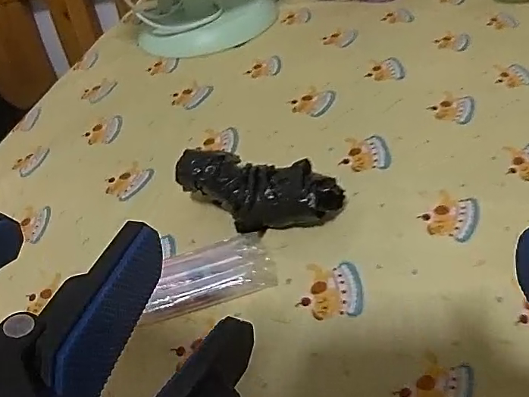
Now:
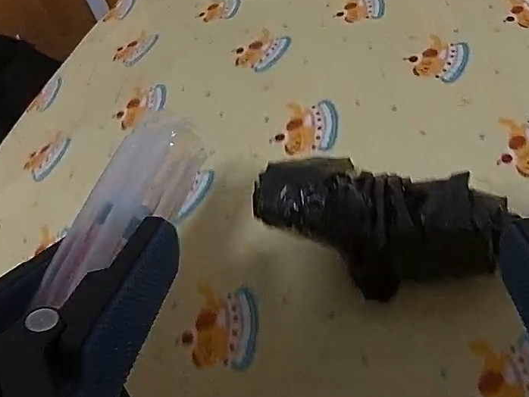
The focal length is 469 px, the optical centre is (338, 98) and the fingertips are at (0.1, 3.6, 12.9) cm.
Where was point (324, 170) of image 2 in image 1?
[219, 154]
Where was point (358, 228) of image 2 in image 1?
[236, 187]
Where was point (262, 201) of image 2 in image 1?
[180, 169]
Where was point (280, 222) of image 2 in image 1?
[190, 184]
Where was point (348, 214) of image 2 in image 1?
[230, 177]
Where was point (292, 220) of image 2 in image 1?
[197, 180]
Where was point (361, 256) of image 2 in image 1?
[239, 208]
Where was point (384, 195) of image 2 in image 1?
[254, 172]
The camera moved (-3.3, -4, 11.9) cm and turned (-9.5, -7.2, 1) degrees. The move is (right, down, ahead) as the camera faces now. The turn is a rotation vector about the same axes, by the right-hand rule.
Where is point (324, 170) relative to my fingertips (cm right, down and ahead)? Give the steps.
Match in image 1: (219, 154)
Lens distortion: small
Without the rotation = (219, 154) rotated by (9.5, 7.2, -1) degrees = (281, 77)
Disparity in y = 77 − 170 = -93 px
Pixels from centre = 77 − 98 = -21 px
Depth = (focal length × move down − pixels from centre × move ahead) / disparity = (469 × (-4) − (-21) × 11.9) / (-93) = (-1876 − (-249.9)) / (-93) = -1626.1 / (-93) = 17.5 cm
Right of the camera = (x − centre x) × depth / focal length = (324 − 338) × 17.5 / 469 = -0.5 cm
Down from the camera = (y − centre y) × depth / focal length = (170 − 98) × 17.5 / 469 = 2.7 cm
Offset = (right, down, depth) − fingertips = (-0.5, 2.7, 17.5) − (0.1, 3.6, 12.9) = (-0.6, -0.9, 4.6) cm
If I closed now, would that point be between the fingertips? no
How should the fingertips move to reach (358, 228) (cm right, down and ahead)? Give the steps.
Match in image 1: (236, 187)
Lens distortion: small
Without the rotation = (236, 187) rotated by (9.5, 7.2, -1) degrees = (299, 108)
Disparity in y = 108 − 228 = -120 px
Pixels from centre = 108 − 98 = 10 px
Depth = (focal length × move down − pixels from centre × move ahead) / disparity = (469 × (-4) − 10 × 11.9) / (-120) = (-1876 − 119) / (-120) = -1995 / (-120) = 16.6 cm
Right of the camera = (x − centre x) × depth / focal length = (358 − 338) × 16.6 / 469 = 0.7 cm
Down from the camera = (y − centre y) × depth / focal length = (228 − 98) × 16.6 / 469 = 4.6 cm
Offset = (right, down, depth) − fingertips = (0.7, 4.6, 16.6) − (0.1, 3.6, 12.9) = (0.6, 1.0, 3.7) cm
If I closed now, would that point be between the fingertips? no
